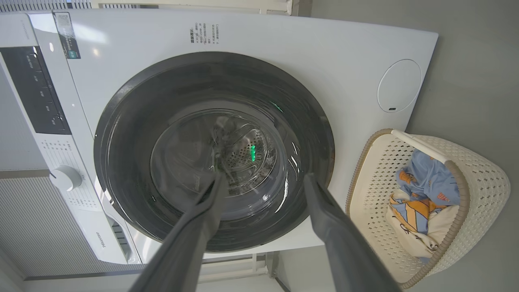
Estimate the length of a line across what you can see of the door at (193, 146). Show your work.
True span ≈ 44.5 cm
Edge pixels: (97, 127), (331, 175)
Apparent span = √((331 − 97)² + (175 − 127)²) = 239 px
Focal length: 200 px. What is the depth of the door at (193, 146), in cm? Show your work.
Distance from the camera = focal length × true span ÷ apparent span = 200 × 44.5 ÷ 239 = 37.2 cm
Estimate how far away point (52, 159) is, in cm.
36.8
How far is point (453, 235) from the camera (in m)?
0.257
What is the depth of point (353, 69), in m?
0.376
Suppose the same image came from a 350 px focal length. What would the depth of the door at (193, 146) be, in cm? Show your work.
Distance from the camera = focal length × true span ÷ apparent span = 350 × 44.5 ÷ 239 = 65.2 cm
